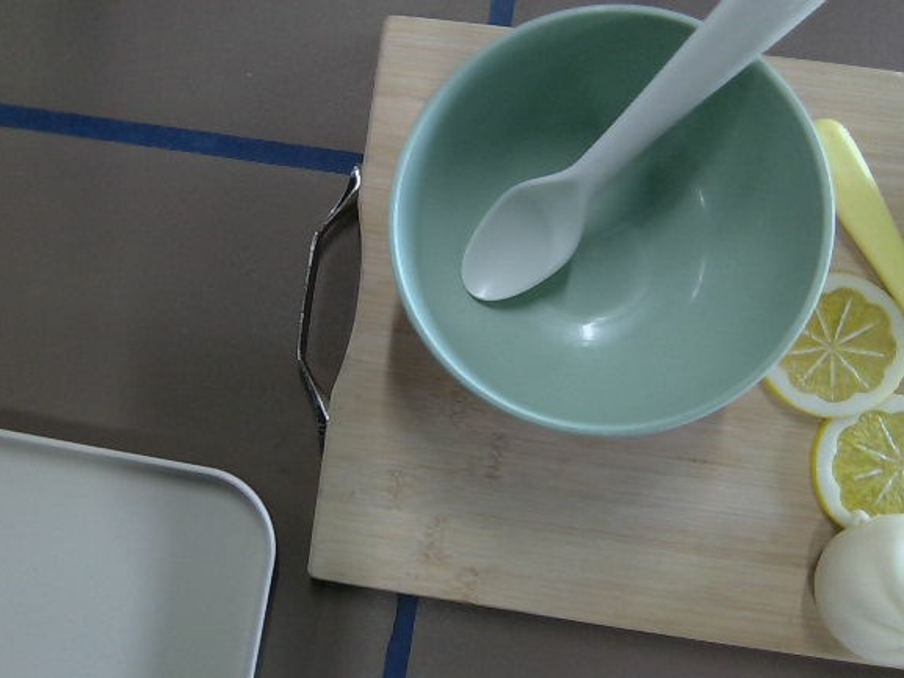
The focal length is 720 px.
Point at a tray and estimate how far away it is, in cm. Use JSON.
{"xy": [86, 586], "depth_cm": 32.4}
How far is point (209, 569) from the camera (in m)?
0.321
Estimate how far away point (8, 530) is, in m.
0.326
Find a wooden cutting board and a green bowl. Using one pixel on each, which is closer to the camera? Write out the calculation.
Wooden cutting board: pixel (690, 531), depth ≈ 29.6 cm
Green bowl: pixel (687, 293), depth ≈ 26.2 cm
Depths: 26.2 < 29.6
Closer: green bowl
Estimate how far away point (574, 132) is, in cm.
26.9
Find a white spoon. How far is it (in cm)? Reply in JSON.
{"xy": [530, 234], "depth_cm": 26.5}
